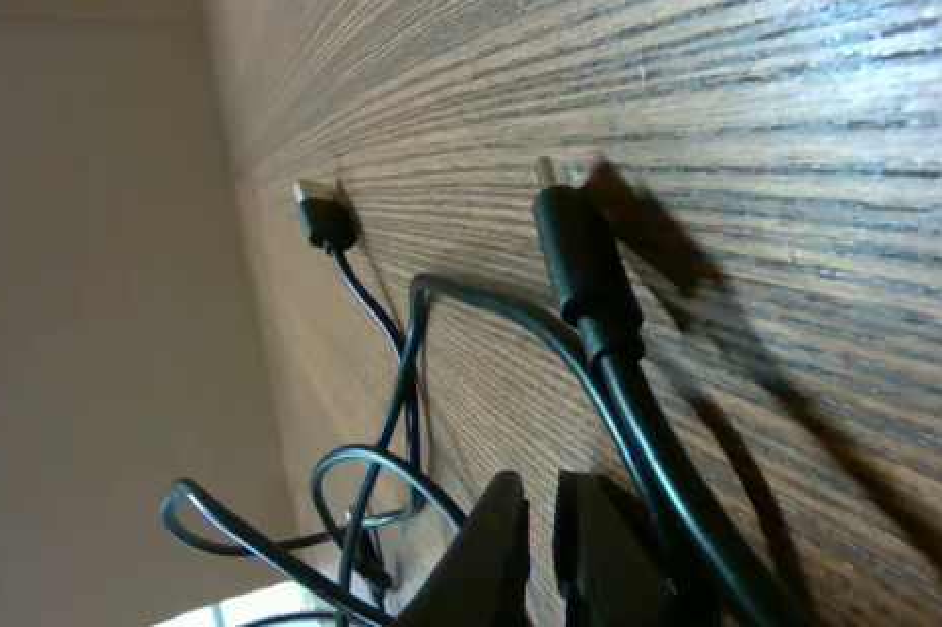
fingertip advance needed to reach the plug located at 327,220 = 11.4 centimetres.
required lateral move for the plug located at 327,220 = Left.
